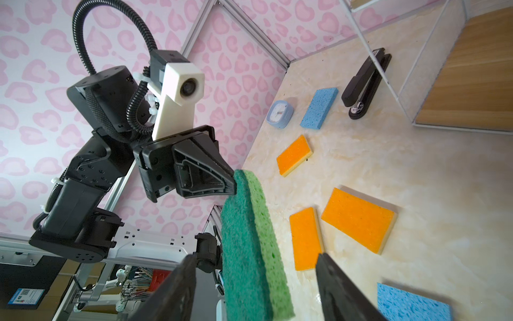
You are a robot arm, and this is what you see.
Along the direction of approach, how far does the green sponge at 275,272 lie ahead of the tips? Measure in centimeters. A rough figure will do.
About 1 cm.
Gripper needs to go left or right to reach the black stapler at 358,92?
From what I can see, right.
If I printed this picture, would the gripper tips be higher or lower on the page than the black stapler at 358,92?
The gripper tips are lower in the picture.
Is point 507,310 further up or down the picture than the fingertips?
Point 507,310 is further down in the picture.
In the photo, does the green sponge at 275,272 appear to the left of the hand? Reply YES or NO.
NO
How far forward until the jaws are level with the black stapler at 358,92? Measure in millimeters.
Estimated 356 mm.
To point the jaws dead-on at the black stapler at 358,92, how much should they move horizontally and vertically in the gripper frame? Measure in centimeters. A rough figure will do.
The gripper should go 24 cm to the right and 4 cm up.
